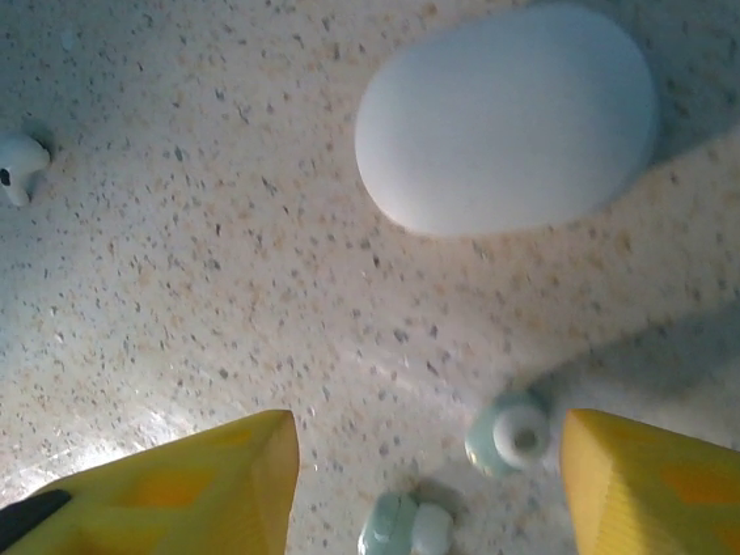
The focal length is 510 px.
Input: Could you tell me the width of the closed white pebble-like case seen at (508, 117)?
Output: The closed white pebble-like case seen at (508, 117): about 40 millimeters.
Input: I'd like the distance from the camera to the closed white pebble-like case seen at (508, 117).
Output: It's roughly 92 millimeters from the lens.
